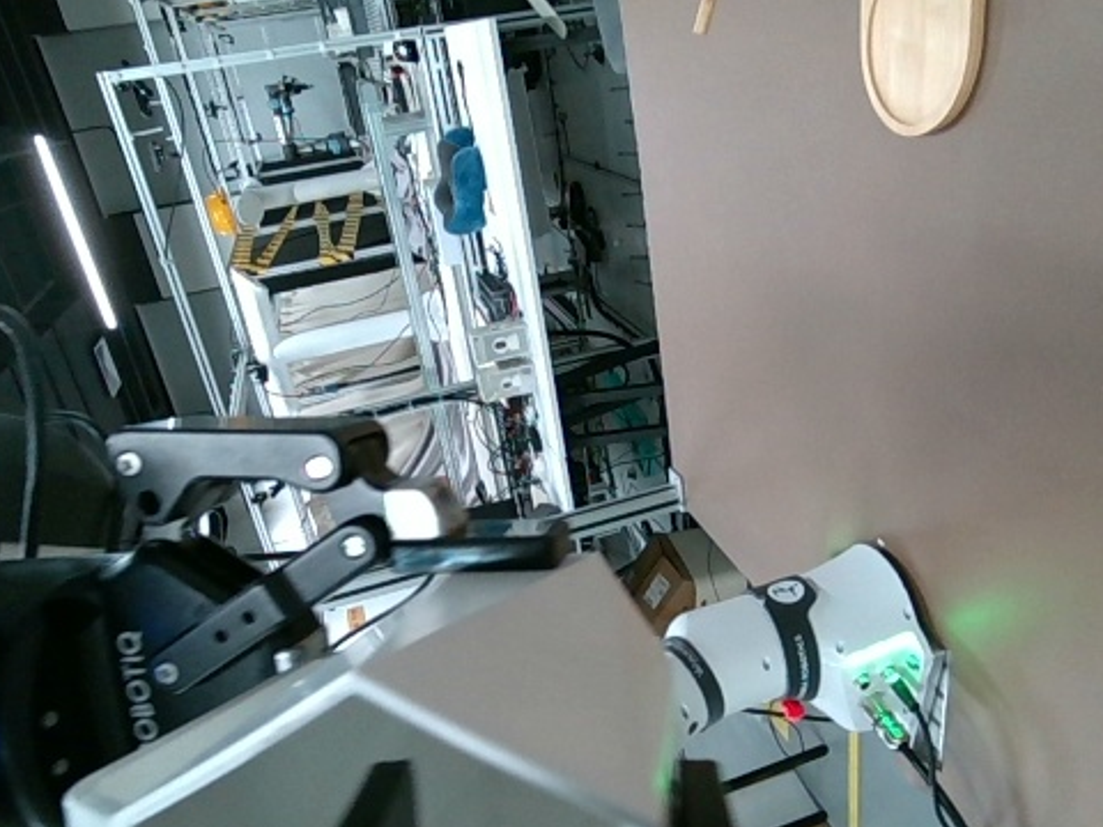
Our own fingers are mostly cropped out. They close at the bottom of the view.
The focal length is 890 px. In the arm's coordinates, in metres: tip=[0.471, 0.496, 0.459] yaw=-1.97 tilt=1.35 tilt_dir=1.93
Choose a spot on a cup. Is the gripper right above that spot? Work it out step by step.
Cup: pixel (435, 773)
Spot straight below the gripper: (542, 802)
Error right in the picture: about -0.008 m
Error up in the picture: about 0.008 m
Picture right, in the arm's axes = (cos(yaw), sin(yaw)) = (cos(-1.97), sin(-1.97)) = (-0.389, -0.921)
Picture up, in the arm's axes = (-sin(yaw), cos(yaw)) = (0.921, -0.389)
Move = error right * picture right + error up * picture up = -0.008 * (-0.389, -0.921) + 0.008 * (0.921, -0.389) = (0.010, 0.004) m
Goal = tip + move = (0.471, 0.496) + (0.010, 0.004) = (0.481, 0.500) m
Distance to move = sqrt(0.010^2 + 0.004^2) = 0.011 m
Lined up (within 0.02 m)? 0.011 < 0.02, so yes
